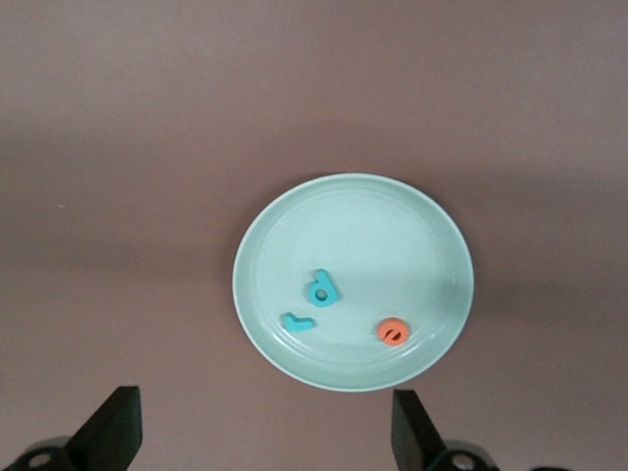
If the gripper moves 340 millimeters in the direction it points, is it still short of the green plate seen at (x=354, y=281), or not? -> No.
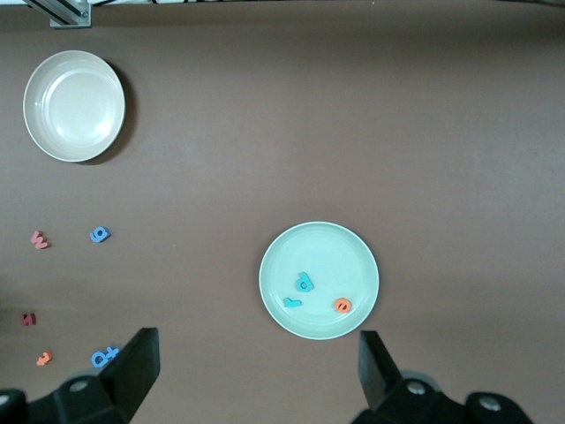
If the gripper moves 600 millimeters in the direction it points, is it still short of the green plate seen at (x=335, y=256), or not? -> No.
